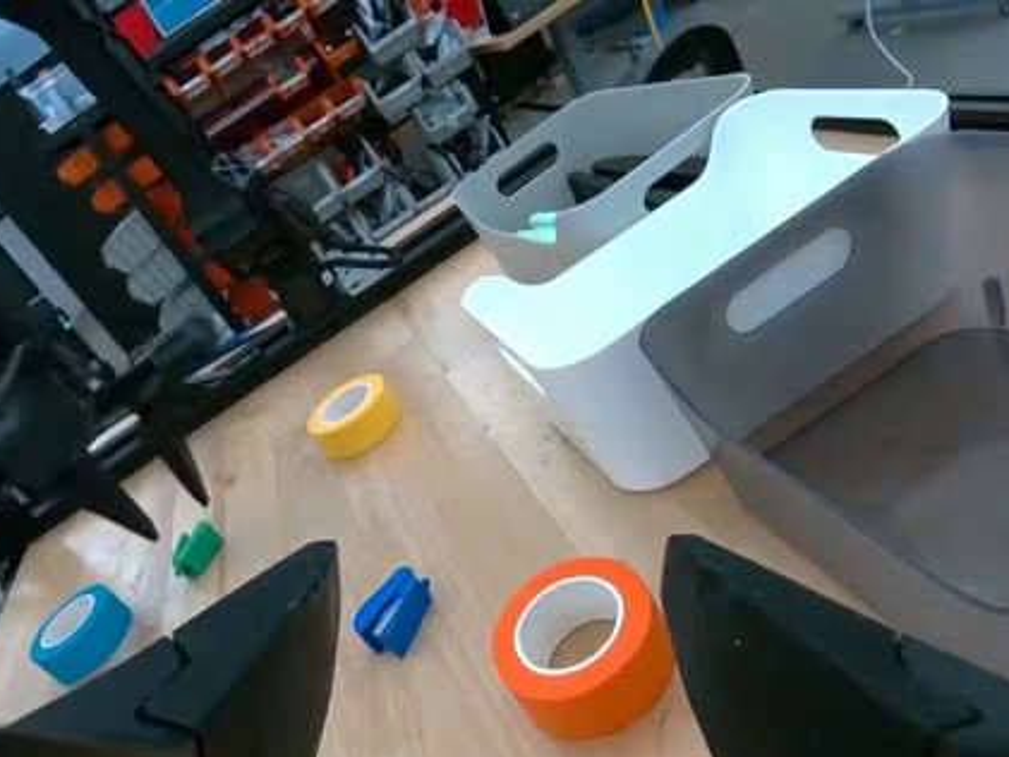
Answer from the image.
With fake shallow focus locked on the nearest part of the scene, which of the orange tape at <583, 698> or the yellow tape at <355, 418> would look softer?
the yellow tape
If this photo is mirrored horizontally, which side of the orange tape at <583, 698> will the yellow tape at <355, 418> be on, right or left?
right
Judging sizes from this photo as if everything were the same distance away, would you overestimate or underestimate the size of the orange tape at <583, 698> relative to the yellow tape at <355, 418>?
overestimate
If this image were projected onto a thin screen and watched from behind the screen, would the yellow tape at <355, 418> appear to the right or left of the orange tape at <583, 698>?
right
